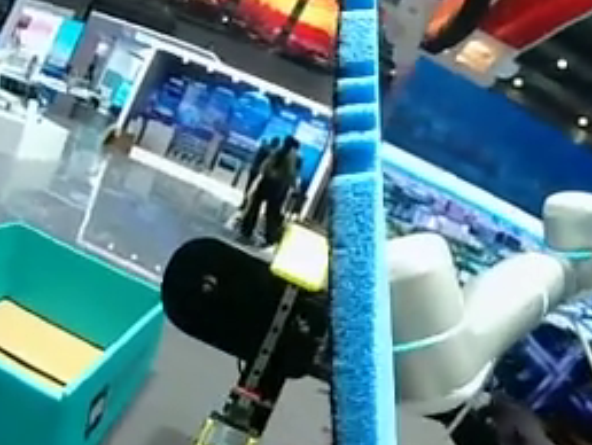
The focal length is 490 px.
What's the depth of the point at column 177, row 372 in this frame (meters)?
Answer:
0.78 m
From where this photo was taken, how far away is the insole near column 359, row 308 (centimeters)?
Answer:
7 cm
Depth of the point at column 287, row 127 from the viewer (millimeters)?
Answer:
6594 mm
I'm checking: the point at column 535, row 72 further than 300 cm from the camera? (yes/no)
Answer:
yes
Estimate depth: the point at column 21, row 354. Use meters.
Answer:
0.60 m
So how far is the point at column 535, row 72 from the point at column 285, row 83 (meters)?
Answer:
3.83 m
